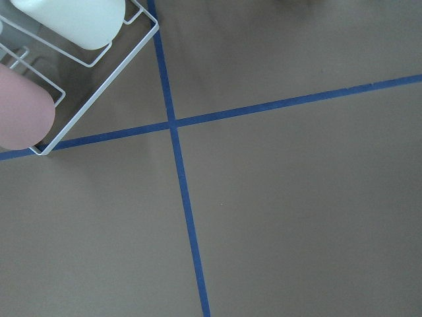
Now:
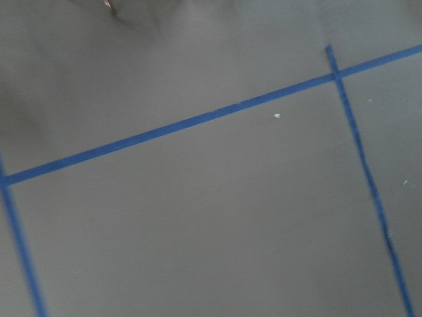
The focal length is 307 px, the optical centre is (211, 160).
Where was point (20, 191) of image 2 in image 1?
[185, 133]
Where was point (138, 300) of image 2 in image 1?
[263, 236]
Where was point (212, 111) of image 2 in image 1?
[347, 87]
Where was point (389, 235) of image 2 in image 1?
out of view
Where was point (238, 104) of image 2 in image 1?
[371, 83]
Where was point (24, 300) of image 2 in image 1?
[176, 219]
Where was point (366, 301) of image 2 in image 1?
out of view
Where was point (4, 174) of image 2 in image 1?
[176, 118]
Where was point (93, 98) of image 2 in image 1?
[250, 65]
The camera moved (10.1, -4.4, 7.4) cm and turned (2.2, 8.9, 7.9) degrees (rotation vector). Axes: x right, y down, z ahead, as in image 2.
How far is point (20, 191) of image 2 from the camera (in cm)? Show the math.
In image 1: (185, 133)
Lens distortion: small
Without the rotation = (185, 133) rotated by (-2.2, -8.9, -7.9) degrees = (133, 152)
Parallax in x = 133 - 20 = 113 px
Pixels from centre = 133 - 211 = -78 px
Depth = (focal length × move right - pixels from centre × move ahead) / parallax = (307 × 10.1 - (-78) × 7.4) / 113 = (3100.7 - (-577.2)) / 113 = 3677.9 / 113 = 32.5 cm
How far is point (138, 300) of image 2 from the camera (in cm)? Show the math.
In image 1: (263, 236)
Lens distortion: small
Without the rotation = (263, 236) rotated by (-2.2, -8.9, -7.9) degrees = (226, 243)
Parallax in x = 226 - 138 = 88 px
Pixels from centre = 226 - 211 = 15 px
Depth = (focal length × move right - pixels from centre × move ahead) / parallax = (307 × 10.1 - 15 × 7.4) / 88 = (3100.7 - 111) / 88 = 2989.7 / 88 = 34.0 cm
